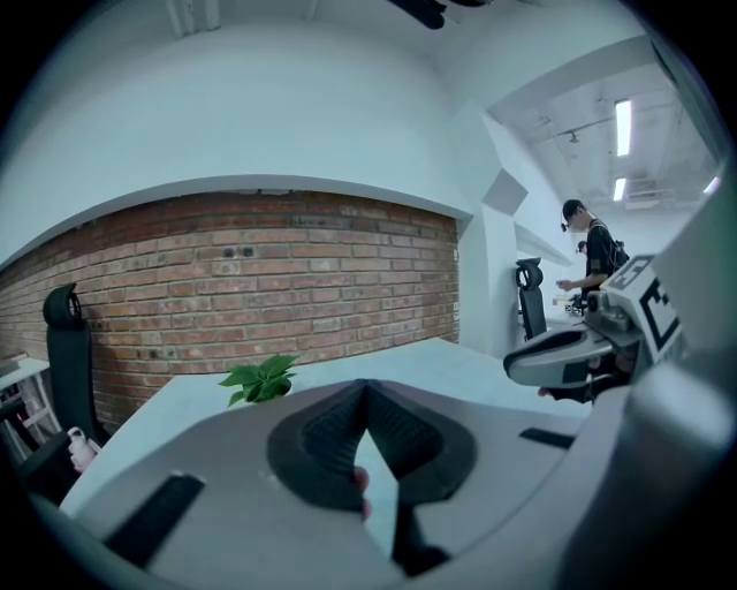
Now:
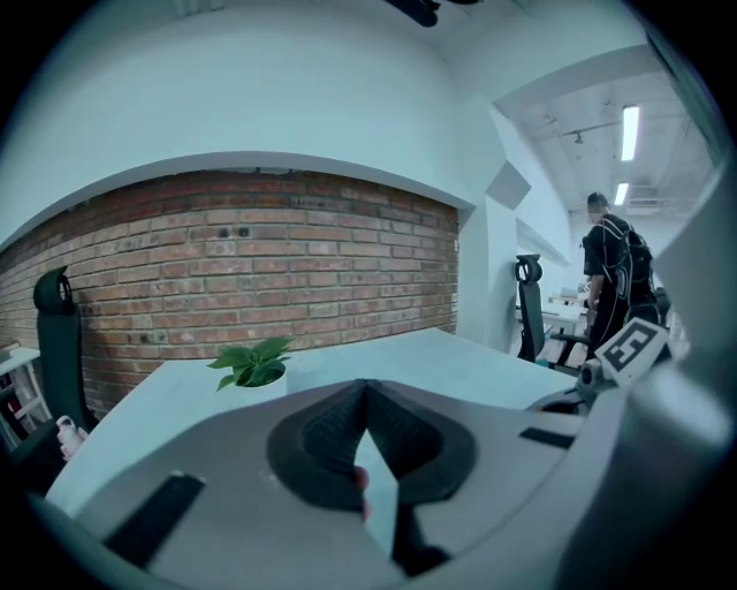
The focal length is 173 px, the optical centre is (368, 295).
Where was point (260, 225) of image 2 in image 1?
[264, 244]
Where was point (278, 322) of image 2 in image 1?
[283, 337]
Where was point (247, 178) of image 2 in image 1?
[249, 199]
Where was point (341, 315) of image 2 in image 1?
[344, 329]
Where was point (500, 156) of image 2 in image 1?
[495, 164]
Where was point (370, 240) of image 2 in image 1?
[370, 255]
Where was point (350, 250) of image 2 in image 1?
[351, 266]
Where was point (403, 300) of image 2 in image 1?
[405, 311]
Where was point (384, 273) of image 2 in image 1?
[384, 286]
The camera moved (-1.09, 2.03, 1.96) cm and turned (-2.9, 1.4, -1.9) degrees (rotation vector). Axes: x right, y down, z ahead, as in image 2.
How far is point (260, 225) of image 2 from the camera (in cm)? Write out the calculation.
In image 1: (264, 244)
Lens distortion: too large to triangulate
Depth ≈ 52.8 cm
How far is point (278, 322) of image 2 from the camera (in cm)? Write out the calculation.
In image 1: (283, 337)
Lens distortion: small
With the camera's turn undone = (283, 337) rotated by (2.9, -1.4, 1.9) degrees = (277, 325)
Shift in y = 325 − 322 = 3 px, too small to triangulate
Depth ≈ 58.5 cm
